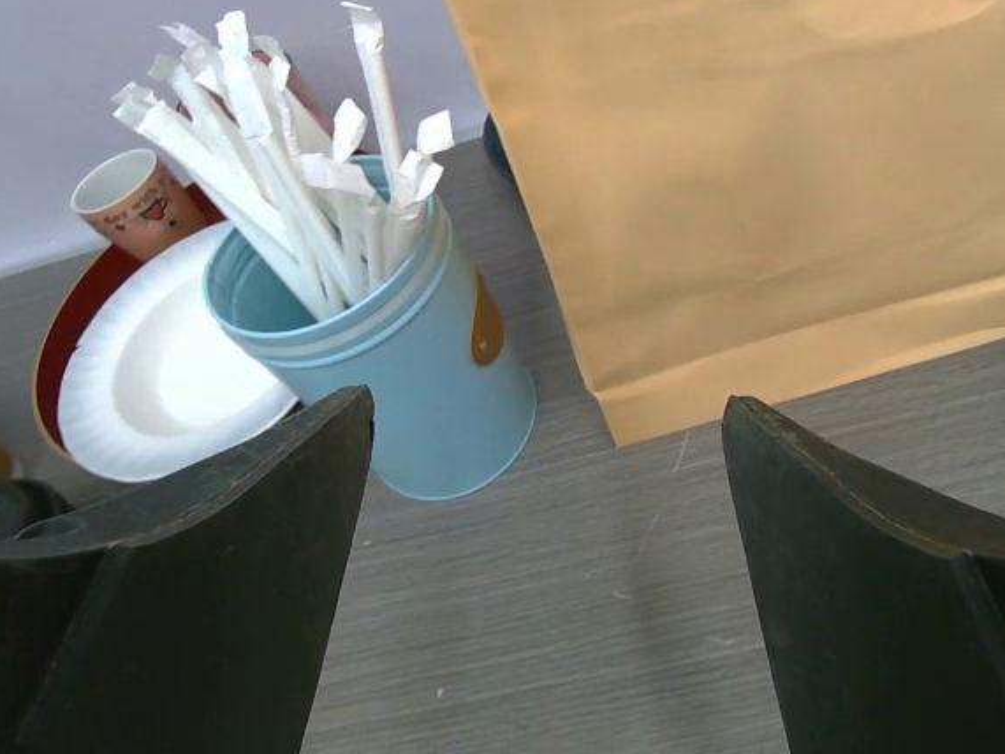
From where the picture was taken, the tan cup near (x=134, y=203) is about 19 inches away.
